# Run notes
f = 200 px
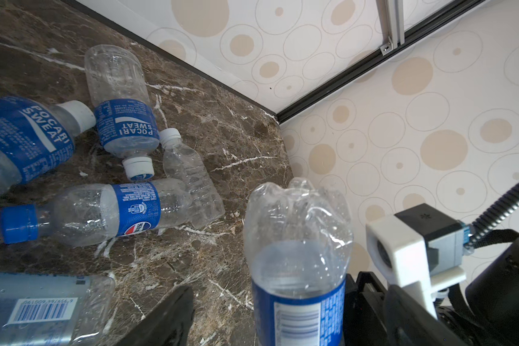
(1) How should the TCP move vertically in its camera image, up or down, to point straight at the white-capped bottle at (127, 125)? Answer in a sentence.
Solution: Nudge it up.
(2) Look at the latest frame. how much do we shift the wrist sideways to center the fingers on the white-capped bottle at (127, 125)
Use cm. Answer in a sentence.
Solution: I'd say 19.3 cm left.
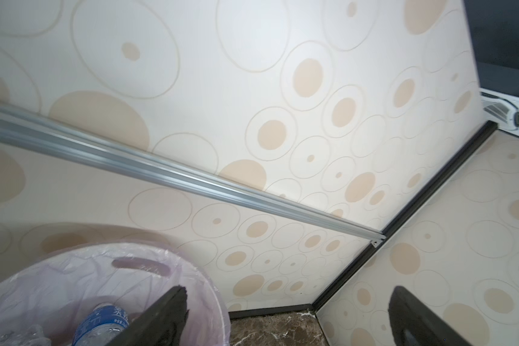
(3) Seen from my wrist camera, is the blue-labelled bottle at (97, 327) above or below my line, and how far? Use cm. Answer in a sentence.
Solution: The blue-labelled bottle at (97, 327) is 21.0 cm down.
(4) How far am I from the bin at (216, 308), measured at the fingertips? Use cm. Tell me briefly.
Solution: About 30.0 cm straight-line.
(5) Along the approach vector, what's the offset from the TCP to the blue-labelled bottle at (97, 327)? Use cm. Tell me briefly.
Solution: Still 11.0 cm.
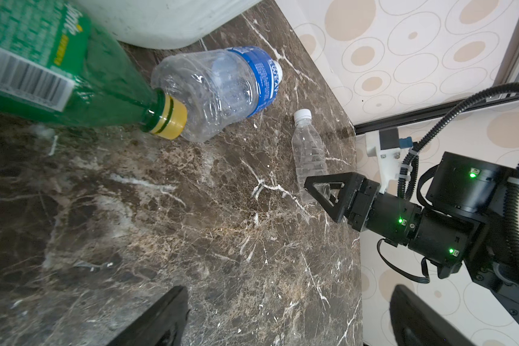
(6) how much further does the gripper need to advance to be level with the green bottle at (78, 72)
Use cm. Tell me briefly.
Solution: 4.9 cm.
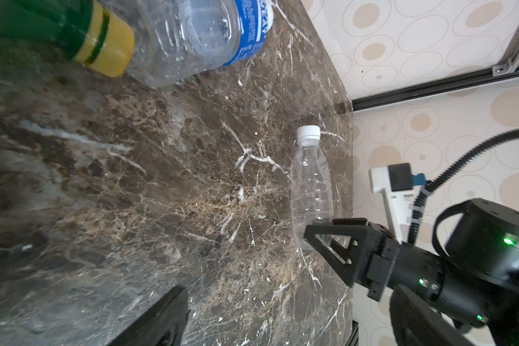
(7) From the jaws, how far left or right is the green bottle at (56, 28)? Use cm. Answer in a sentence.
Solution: My estimate is 10.1 cm left.
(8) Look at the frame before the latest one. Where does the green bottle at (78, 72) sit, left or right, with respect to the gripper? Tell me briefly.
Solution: Looks like left.
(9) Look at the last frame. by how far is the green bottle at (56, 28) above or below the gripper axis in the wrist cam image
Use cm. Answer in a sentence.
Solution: It's 10.4 cm up.
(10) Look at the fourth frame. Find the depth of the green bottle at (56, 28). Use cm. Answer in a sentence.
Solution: I'd say 9.0 cm.
